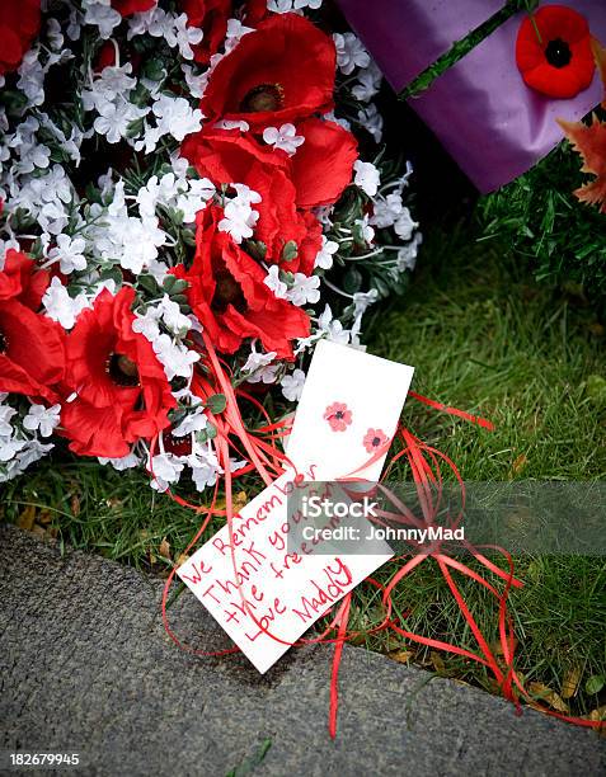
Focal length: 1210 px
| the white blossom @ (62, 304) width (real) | 2.2 cm |
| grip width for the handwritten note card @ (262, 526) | 7.8 cm |
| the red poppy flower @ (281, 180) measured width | 8.6 cm |
